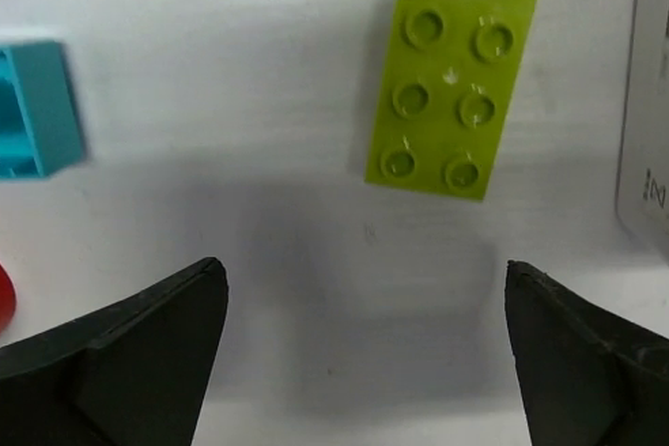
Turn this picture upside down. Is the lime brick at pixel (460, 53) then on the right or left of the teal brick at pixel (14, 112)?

left

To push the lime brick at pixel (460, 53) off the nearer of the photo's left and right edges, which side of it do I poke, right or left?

left

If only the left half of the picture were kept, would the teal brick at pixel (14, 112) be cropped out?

no

